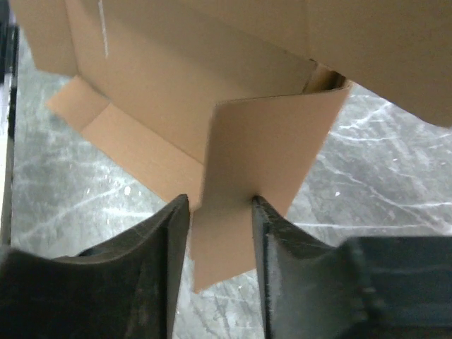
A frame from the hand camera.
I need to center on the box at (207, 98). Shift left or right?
left
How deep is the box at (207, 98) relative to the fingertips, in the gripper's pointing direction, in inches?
4.6
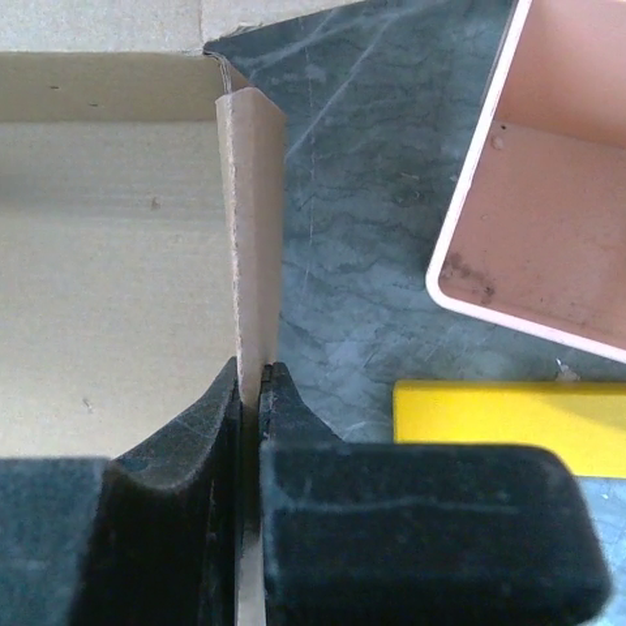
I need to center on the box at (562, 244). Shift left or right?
right
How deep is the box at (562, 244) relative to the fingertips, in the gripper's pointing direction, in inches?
1.7
